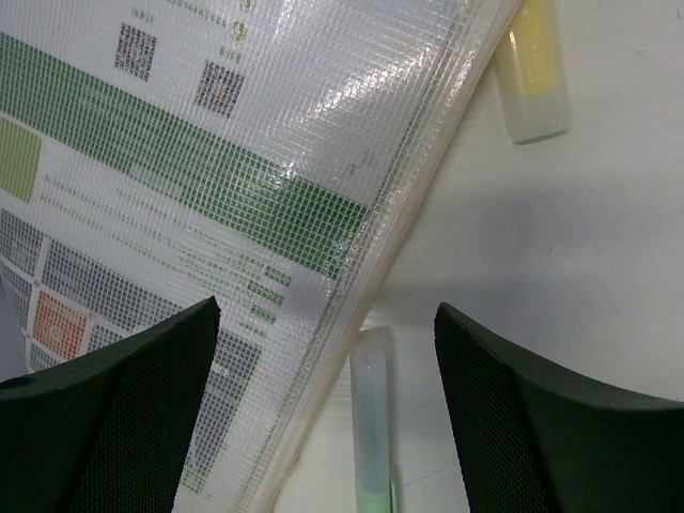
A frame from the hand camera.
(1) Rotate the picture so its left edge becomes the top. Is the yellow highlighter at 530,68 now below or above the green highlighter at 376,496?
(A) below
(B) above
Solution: (A)
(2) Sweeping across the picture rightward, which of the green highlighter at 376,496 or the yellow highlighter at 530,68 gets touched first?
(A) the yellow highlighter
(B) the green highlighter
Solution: (B)
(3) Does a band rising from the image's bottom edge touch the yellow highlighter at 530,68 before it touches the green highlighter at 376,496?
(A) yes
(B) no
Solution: (B)
